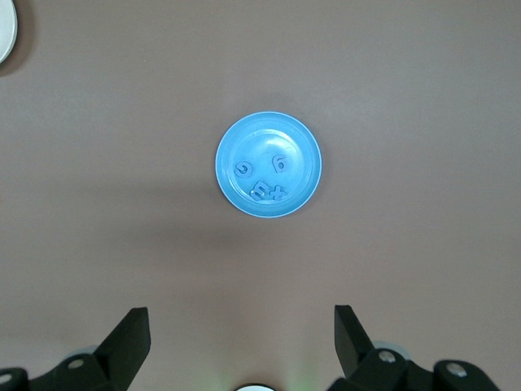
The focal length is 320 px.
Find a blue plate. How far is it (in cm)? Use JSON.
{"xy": [269, 159], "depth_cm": 60.3}
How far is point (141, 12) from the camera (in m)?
0.570
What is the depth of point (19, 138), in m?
0.621
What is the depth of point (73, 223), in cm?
64.7
